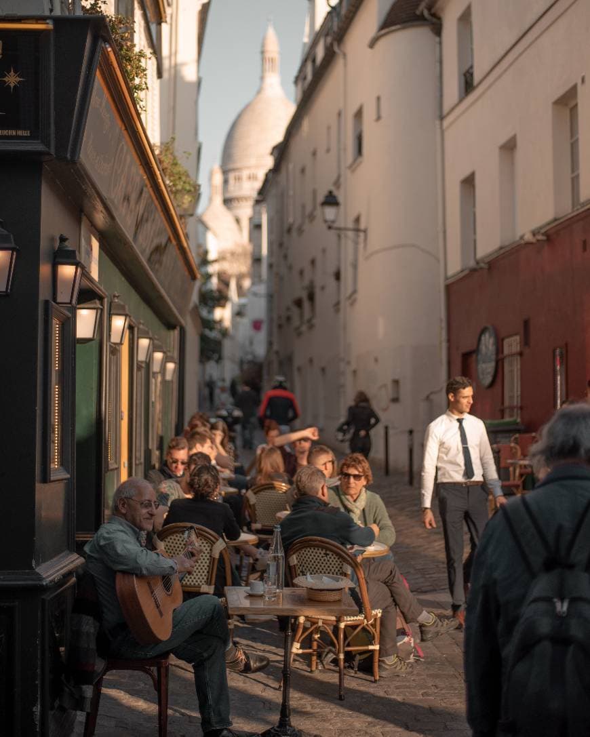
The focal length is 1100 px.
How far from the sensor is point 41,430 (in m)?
5.32

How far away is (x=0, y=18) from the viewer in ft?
16.7

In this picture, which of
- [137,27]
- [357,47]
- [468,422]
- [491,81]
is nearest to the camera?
[468,422]

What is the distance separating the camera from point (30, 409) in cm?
524

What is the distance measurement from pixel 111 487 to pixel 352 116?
17731 mm

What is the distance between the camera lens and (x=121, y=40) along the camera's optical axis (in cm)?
894

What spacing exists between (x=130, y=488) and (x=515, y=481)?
966cm

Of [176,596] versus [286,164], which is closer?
[176,596]

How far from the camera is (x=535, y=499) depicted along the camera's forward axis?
10.0 feet

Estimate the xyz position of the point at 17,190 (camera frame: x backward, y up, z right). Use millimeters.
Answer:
(-5270, 853, -1330)

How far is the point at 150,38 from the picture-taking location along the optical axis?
46.1 feet

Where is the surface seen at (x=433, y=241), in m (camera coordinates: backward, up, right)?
(-22.05, 2.56, 2.77)

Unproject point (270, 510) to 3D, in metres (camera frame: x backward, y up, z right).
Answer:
(-9.99, -1.29, -0.22)

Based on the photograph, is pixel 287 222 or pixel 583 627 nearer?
pixel 583 627

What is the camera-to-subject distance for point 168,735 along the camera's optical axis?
5.65m

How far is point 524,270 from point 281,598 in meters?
10.5

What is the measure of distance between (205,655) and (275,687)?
1.32 metres

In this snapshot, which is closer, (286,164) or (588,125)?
(588,125)

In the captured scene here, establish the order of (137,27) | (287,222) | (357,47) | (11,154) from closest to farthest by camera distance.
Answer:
(11,154), (137,27), (357,47), (287,222)

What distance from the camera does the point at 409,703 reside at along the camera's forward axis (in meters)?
6.23

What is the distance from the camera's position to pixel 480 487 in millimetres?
8703

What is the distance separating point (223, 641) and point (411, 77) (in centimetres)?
1807

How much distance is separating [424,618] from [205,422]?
684 cm
